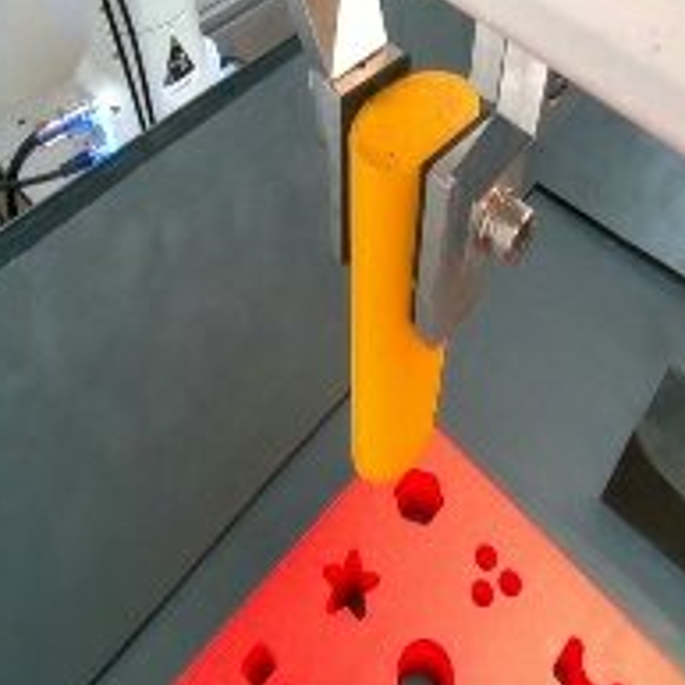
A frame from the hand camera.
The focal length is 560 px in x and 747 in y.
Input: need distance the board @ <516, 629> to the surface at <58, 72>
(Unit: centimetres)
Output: Measured point to point, the board @ <516, 629> and the surface at <58, 72> are 78.8 centimetres apart.
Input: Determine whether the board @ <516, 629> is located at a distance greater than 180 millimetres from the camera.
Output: yep
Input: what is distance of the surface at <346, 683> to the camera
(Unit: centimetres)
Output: Along the camera's viewing axis, the surface at <346, 683> is 33.6 centimetres out.
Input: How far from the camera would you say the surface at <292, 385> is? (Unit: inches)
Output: Looking through the camera, the surface at <292, 385> is about 18.7 inches away.
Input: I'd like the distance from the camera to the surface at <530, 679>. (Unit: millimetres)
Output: Relative to the camera, the surface at <530, 679> sits at a depth of 330 millimetres.
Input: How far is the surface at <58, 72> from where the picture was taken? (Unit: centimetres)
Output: The estimated depth of the surface at <58, 72> from the camera is 79.0 centimetres.
